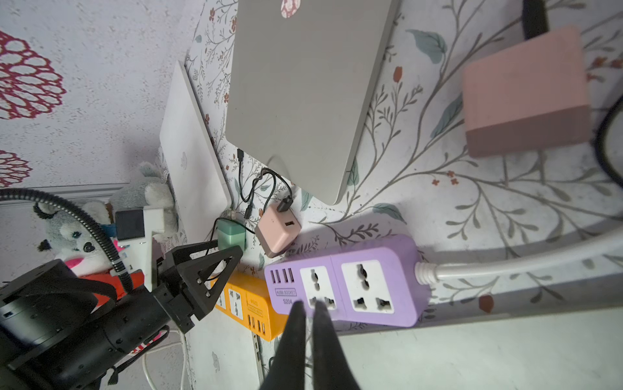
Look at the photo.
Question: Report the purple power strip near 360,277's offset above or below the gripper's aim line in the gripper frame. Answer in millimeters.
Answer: 37mm down

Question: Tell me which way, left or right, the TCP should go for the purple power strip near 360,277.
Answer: right

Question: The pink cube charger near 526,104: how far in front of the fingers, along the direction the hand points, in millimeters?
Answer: 42mm

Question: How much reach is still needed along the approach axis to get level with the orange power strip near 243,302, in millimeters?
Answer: 131mm

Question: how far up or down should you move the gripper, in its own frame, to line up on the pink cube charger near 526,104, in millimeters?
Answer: 77mm up

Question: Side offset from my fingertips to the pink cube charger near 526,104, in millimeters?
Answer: 97mm right

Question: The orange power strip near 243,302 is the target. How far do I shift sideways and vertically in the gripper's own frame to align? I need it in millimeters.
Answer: 87mm left; 162mm down

